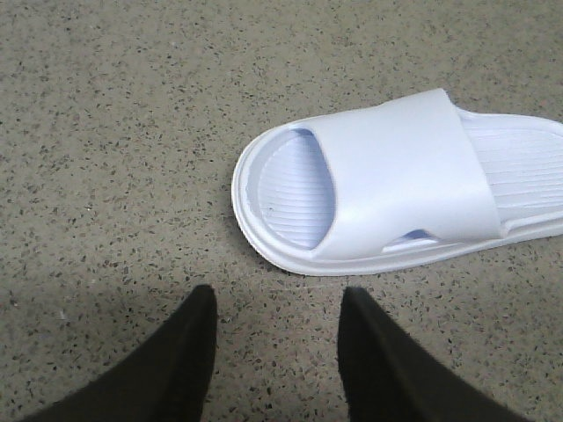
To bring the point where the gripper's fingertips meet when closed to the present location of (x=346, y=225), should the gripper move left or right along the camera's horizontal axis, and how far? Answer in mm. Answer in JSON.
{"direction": "right", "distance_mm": 32}

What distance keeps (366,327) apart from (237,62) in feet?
0.801

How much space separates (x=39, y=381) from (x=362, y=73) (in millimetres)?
268

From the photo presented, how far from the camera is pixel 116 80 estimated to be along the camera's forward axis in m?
0.274

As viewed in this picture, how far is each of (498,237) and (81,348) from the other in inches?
8.44

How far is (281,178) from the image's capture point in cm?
23.5

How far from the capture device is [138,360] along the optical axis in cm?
7.6

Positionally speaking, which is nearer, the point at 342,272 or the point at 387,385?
the point at 387,385

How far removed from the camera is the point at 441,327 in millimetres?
238

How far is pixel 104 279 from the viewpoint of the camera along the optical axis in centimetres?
21.7

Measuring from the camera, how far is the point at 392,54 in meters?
0.332

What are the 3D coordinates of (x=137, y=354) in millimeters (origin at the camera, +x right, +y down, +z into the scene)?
(-26, 29, 78)

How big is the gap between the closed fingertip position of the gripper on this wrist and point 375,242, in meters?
0.110

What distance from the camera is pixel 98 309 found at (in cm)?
21.0

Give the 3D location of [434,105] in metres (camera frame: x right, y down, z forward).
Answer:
(0.083, -0.048, 0.237)

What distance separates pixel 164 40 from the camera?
11.69 inches

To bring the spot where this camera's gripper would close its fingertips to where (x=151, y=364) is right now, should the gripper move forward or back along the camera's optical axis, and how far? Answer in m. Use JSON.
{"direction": "back", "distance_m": 0.042}

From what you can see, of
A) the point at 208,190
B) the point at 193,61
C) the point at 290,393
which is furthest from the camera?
the point at 193,61

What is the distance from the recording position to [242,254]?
236 mm

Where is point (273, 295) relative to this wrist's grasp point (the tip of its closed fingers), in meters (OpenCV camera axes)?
(-0.004, 0.021, 0.112)

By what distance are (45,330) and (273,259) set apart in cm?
10.9

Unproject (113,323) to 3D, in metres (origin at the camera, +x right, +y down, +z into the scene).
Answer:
(-0.080, 0.062, 0.208)

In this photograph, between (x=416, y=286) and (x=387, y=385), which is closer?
(x=387, y=385)

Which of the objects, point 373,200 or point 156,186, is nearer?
point 373,200

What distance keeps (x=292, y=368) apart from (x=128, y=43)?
22.7 centimetres

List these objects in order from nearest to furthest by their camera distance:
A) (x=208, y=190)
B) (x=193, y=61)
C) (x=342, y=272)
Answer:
(x=342, y=272) < (x=208, y=190) < (x=193, y=61)

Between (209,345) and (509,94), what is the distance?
323 mm
